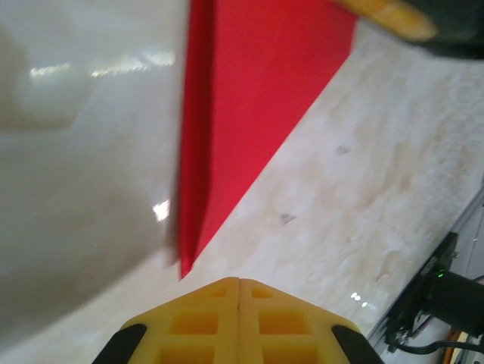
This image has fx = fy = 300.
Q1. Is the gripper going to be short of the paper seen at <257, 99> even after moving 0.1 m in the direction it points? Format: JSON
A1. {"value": false}

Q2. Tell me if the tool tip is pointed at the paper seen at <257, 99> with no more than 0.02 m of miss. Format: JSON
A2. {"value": false}

